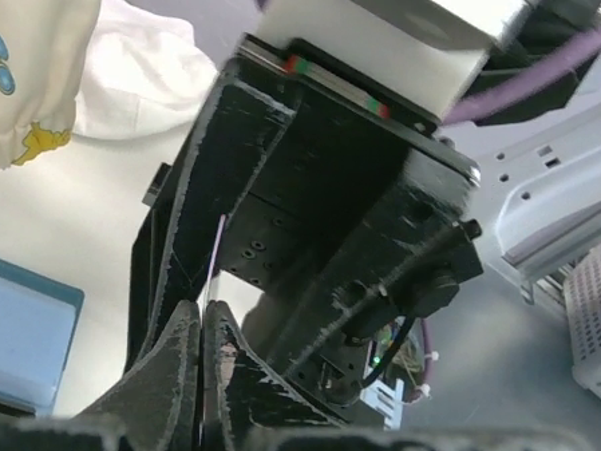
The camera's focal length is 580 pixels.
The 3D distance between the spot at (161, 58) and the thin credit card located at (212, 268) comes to 38.8cm.
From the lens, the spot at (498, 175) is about 41.7cm away.
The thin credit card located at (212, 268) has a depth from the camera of 17.2cm.
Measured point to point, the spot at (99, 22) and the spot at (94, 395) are 35.0cm apart.
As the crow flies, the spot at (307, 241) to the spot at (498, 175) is 25.7cm.
